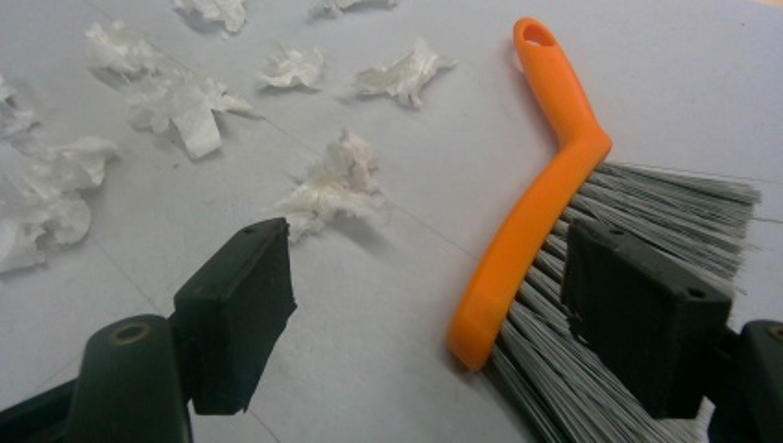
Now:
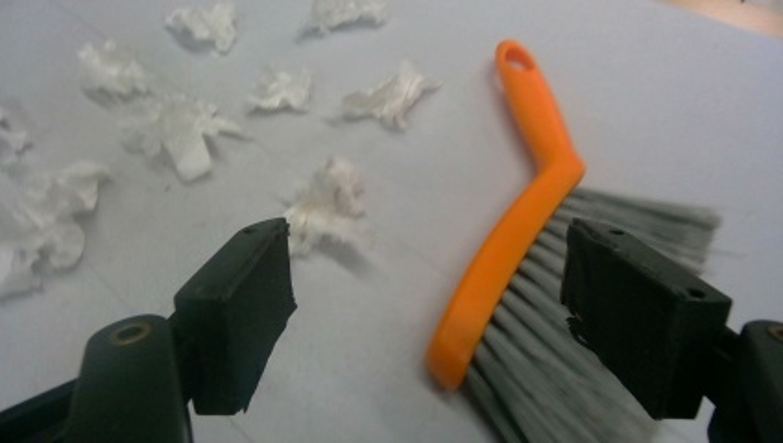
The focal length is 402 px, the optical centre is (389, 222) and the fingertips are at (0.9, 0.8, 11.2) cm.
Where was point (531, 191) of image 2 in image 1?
[553, 167]
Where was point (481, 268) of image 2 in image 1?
[503, 245]
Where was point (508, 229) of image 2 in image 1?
[530, 207]
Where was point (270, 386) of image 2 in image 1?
[282, 366]
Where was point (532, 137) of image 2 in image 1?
[554, 114]
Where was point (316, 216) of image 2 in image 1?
[330, 192]
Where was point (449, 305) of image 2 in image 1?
[470, 285]
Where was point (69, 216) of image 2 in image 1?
[75, 192]
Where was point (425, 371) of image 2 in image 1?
[446, 352]
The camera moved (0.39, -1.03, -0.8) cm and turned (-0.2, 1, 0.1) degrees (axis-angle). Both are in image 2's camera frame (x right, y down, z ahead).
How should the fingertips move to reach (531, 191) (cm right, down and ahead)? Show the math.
Same point in image 1: (553, 167)
Lens distortion: small
Without the rotation = (553, 167) rotated by (0.2, -1, -0.1) degrees = (545, 166)
Shift in y = 166 - 191 = -25 px
Pixels from centre = 166 - 222 = -56 px
Depth = (focal length * move down - pixels from centre * move ahead) / shift = (402 * (-1.03) - (-56) * (-0.8)) / (-25) = (-414.06 - 44.8) / (-25) = -458.86 / (-25) = 18.4 cm
Right of the camera = (x - centre x) * depth / focal length = (531 - 389) * 18.4 / 402 = 6.5 cm
Down from the camera = (y - centre y) * depth / focal length = (191 - 222) * 18.4 / 402 = -1.4 cm
Offset = (right, down, depth) - fingertips = (6.5, -1.4, 18.4) - (0.9, 0.8, 11.2) = (5.6, -2.2, 7.2) cm
Between the fingers? no
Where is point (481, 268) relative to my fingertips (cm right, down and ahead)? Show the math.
Same point in image 1: (503, 245)
Lens distortion: small
Without the rotation = (503, 245) rotated by (0.2, -1, -0.1) degrees = (495, 243)
Shift in y = 243 - 268 = -25 px
Pixels from centre = 243 - 222 = 21 px
Depth = (focal length * move down - pixels from centre * move ahead) / shift = (402 * (-1.03) - 21 * (-0.8)) / (-25) = (-414.06 - (-16.8)) / (-25) = -397.26 / (-25) = 15.9 cm
Right of the camera = (x - centre x) * depth / focal length = (481 - 389) * 15.9 / 402 = 3.6 cm
Down from the camera = (y - centre y) * depth / focal length = (268 - 222) * 15.9 / 402 = 1.8 cm
Offset = (right, down, depth) - fingertips = (3.6, 1.8, 15.9) - (0.9, 0.8, 11.2) = (2.7, 1.0, 4.7) cm
Between the fingers? no
